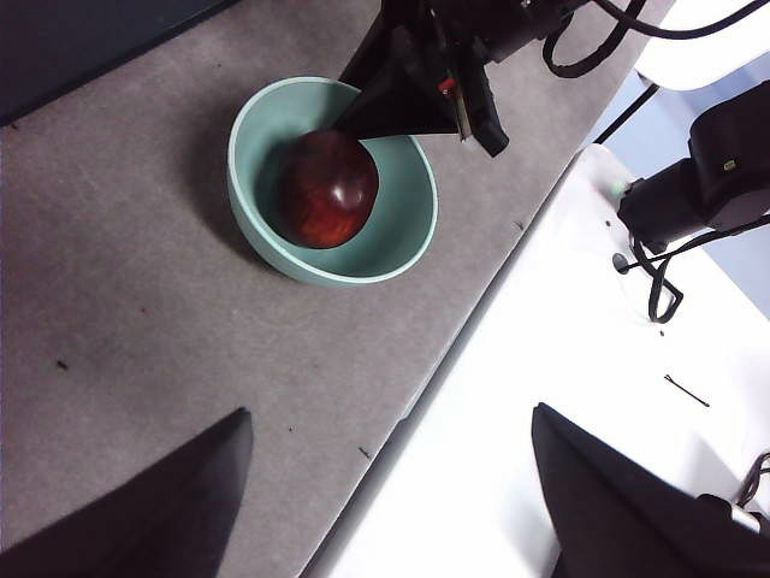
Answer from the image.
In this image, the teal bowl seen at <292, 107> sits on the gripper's left.
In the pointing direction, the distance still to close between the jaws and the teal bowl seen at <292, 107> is 22.9 cm.
